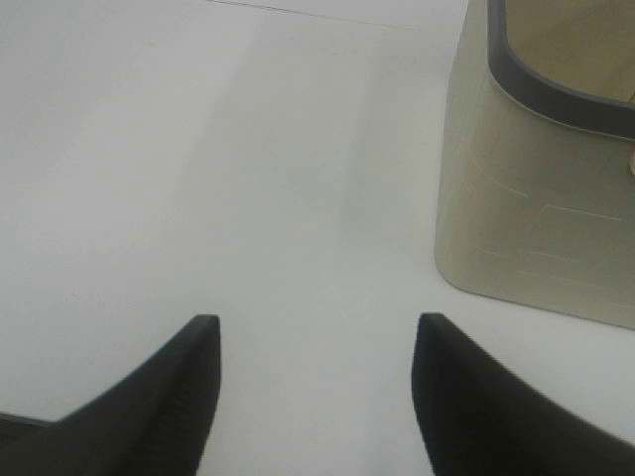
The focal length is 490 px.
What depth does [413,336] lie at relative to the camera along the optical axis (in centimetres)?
38.8

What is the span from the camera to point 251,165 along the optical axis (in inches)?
19.03

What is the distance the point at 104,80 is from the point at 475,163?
16.14 inches

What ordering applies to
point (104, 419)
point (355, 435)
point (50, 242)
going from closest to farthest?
point (104, 419), point (355, 435), point (50, 242)

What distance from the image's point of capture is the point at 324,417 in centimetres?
34.6

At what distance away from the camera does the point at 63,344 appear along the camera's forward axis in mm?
363

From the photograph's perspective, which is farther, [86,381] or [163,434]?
[86,381]

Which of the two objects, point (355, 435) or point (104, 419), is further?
point (355, 435)

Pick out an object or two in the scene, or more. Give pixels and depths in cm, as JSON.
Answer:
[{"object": "beige bin", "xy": [536, 199], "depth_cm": 31.7}, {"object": "bare white table", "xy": [199, 149], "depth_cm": 49.0}]

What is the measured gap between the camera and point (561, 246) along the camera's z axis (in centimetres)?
34.5

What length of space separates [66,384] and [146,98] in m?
0.30

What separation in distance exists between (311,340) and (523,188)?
0.612 feet

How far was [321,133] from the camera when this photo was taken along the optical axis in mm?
519

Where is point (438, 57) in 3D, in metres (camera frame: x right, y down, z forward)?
(0.148, -0.202, 0.615)

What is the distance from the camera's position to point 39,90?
52.3 cm

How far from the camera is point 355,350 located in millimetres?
377

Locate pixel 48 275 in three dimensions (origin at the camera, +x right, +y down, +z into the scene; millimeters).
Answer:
(-212, 43, 395)

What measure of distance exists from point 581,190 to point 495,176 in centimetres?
5.0
